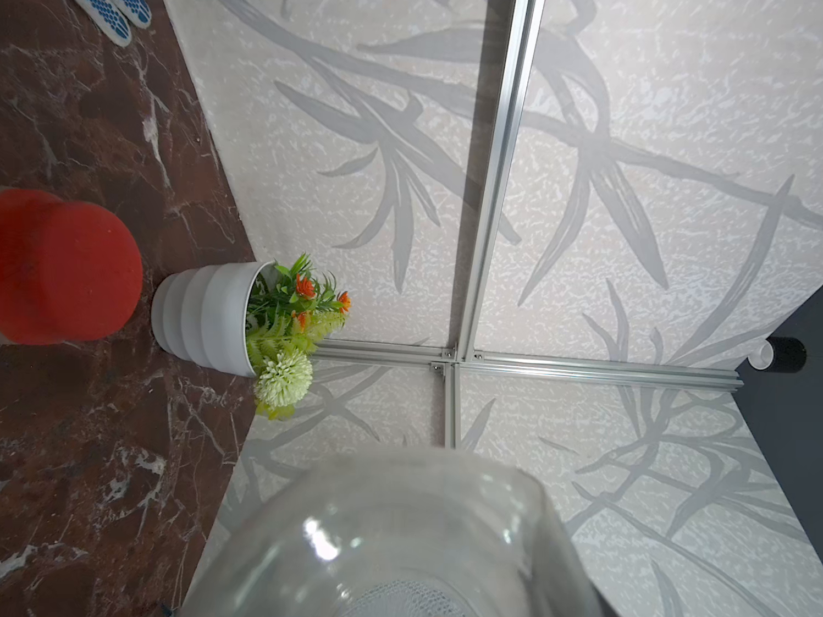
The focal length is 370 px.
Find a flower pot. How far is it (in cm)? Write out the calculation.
Location: (201, 298)
Opposite edges: (199, 364), (218, 266)
Size in the image = √((218 − 199)² + (364 − 266)²) = 100 px
True size ≈ 10.2 cm
Distance from the camera = focal length × true size ÷ size in the image = 370 × 10.2 ÷ 100 = 37.7 cm
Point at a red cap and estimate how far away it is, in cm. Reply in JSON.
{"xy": [51, 257], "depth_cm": 16.5}
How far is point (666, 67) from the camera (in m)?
0.42
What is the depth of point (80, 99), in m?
0.31
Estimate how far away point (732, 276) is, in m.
0.61
